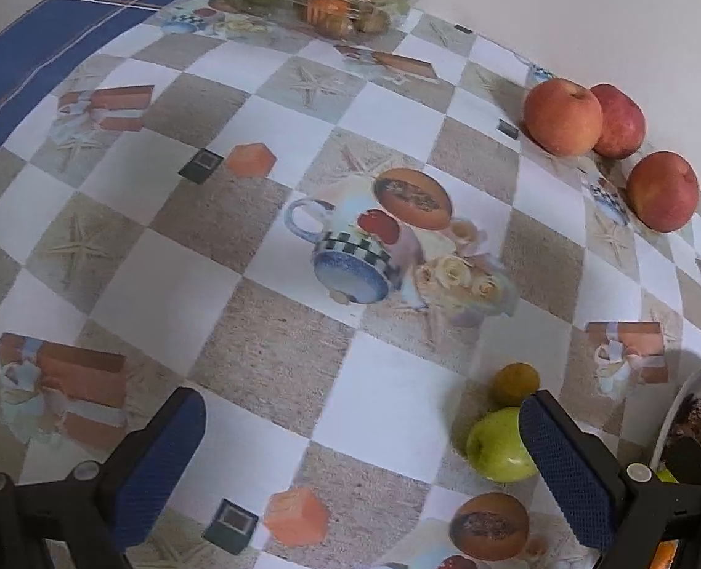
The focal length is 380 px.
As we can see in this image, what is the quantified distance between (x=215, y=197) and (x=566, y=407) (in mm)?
248

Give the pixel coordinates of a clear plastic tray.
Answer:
(291,1)

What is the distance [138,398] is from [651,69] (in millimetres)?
549

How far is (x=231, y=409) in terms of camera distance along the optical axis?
0.550 ft

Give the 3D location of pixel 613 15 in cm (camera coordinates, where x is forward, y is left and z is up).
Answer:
(25.2, -27.9, 28.7)

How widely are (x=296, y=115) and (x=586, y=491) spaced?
10.17 inches

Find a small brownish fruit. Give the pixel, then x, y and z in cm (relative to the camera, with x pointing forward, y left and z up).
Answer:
(516,382), at (18.0, -8.6, -5.2)

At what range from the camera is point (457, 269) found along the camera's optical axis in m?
0.219

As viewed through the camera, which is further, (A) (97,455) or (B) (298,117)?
(B) (298,117)

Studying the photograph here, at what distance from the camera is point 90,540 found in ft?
0.143

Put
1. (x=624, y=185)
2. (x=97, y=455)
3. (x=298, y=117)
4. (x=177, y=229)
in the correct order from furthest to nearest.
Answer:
(x=624, y=185) → (x=298, y=117) → (x=177, y=229) → (x=97, y=455)

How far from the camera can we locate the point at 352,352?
19.0 cm

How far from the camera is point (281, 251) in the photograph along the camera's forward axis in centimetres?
20.4

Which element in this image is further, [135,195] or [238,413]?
[135,195]

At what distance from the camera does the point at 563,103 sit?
0.242m

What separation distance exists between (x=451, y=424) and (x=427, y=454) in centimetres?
2.1

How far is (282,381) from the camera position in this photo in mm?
178

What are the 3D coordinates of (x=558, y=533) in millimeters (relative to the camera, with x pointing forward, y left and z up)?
(166, -124, -151)

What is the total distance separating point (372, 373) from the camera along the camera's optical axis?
0.188 m
